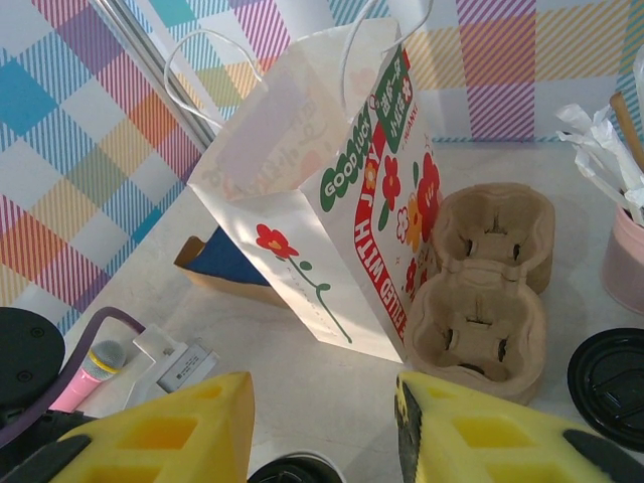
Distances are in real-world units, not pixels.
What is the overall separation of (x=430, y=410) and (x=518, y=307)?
12.25 inches

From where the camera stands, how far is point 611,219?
438 millimetres

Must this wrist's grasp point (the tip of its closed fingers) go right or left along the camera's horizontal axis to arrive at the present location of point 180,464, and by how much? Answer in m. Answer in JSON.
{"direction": "left", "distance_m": 0.021}

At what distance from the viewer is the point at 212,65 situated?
2.493 ft

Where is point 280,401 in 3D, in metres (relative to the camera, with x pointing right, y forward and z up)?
(-0.043, 0.452, -0.182)

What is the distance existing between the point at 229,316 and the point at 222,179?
0.935 feet

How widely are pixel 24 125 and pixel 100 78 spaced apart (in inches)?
6.43

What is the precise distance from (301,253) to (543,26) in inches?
16.24

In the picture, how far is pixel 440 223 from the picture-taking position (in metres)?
0.41

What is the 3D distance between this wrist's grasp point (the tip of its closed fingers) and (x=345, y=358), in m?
0.38

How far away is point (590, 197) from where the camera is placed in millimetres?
466

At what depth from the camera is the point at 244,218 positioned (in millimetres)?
301

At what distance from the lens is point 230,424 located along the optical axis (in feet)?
0.24

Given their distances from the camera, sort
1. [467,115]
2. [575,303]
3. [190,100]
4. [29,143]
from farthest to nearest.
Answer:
[190,100] → [29,143] → [467,115] → [575,303]

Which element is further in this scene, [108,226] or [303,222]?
[108,226]

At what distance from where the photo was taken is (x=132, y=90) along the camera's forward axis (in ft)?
2.60

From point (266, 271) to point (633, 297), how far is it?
0.34 meters

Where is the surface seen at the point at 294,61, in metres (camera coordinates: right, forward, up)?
(-0.023, 0.393, 0.181)

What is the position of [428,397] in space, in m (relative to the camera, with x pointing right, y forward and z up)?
(0.021, 0.075, -0.029)

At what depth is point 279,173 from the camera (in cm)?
38.9

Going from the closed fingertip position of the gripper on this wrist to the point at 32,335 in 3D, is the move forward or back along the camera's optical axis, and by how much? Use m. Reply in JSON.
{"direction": "forward", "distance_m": 0.121}

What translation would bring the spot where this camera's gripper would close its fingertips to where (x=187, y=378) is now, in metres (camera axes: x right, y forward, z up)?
(-0.093, 0.185, -0.061)

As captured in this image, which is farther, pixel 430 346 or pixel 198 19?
pixel 198 19

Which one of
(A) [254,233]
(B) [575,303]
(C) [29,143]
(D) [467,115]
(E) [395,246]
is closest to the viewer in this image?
(A) [254,233]

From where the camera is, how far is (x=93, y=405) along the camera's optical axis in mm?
552

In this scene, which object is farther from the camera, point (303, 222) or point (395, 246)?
point (395, 246)

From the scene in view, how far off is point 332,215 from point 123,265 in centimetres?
61.8
